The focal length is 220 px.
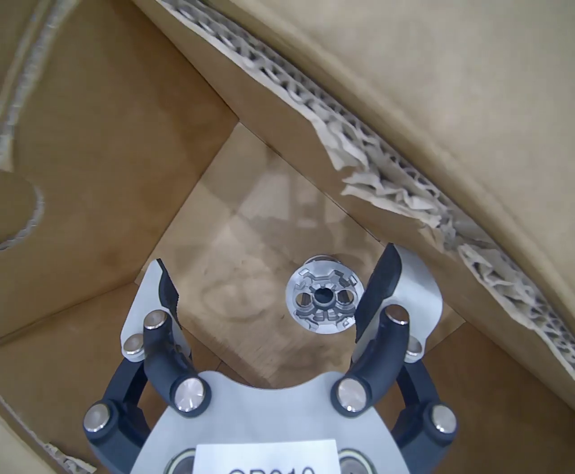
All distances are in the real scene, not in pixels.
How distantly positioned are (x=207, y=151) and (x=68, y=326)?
188mm

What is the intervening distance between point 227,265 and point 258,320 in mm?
69

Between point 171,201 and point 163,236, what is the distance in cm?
5.4

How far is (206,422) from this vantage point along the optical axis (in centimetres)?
5.4

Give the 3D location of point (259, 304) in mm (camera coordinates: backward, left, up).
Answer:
(-233, 27, -71)

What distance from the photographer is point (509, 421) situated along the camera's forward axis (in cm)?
13.9

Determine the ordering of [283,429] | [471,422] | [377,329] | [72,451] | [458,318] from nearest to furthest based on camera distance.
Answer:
[283,429], [377,329], [72,451], [471,422], [458,318]

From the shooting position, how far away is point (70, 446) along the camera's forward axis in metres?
0.119

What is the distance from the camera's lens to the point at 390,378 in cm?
6.3

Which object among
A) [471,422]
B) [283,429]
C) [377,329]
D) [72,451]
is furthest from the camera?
[471,422]

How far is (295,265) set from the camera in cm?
21.9

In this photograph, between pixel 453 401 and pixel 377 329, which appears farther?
pixel 453 401

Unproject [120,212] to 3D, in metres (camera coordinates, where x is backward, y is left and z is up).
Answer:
(-0.153, 0.119, 0.019)

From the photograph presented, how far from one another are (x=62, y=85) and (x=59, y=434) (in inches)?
7.73

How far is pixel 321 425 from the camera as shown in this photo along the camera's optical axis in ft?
0.175

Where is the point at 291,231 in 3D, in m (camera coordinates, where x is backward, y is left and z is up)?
(-0.213, -0.007, 0.005)

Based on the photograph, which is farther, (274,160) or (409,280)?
(274,160)

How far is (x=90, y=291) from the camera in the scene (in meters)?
0.189

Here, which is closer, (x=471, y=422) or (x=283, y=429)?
(x=283, y=429)

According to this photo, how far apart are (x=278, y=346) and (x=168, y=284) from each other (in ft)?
0.566

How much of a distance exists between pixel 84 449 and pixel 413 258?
224 mm

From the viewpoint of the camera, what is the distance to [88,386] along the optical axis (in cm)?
15.2

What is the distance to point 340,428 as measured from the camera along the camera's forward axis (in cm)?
5.3
